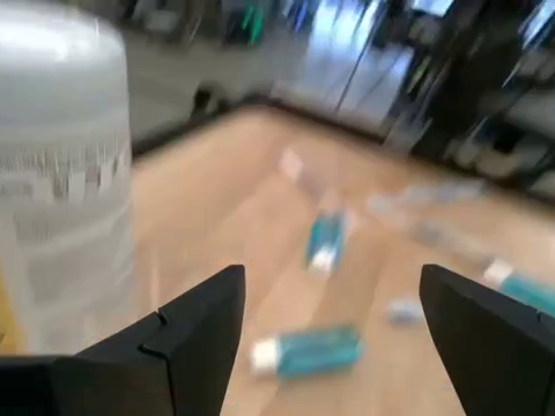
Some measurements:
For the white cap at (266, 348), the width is 22 millimeters.
